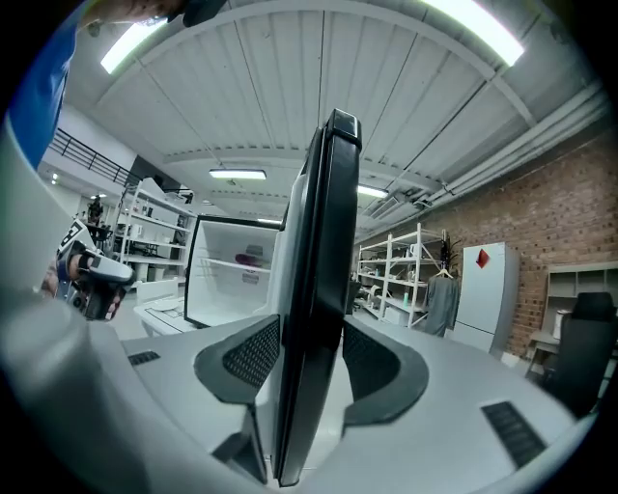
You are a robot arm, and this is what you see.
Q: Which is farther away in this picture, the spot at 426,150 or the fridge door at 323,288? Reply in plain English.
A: Of the spot at 426,150 and the fridge door at 323,288, the one farther from the camera is the spot at 426,150.
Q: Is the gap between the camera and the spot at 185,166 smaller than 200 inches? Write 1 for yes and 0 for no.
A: 1
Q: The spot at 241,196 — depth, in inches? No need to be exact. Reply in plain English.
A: The camera is separated from the spot at 241,196 by 166 inches.
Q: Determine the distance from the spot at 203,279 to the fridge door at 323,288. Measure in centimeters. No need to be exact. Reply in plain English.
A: distance from the spot at 203,279 to the fridge door at 323,288 is roughly 70 centimeters
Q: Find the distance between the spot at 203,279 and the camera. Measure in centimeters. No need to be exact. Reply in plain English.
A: The camera is separated from the spot at 203,279 by 58 centimeters.
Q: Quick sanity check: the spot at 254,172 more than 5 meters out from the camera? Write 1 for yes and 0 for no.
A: 0
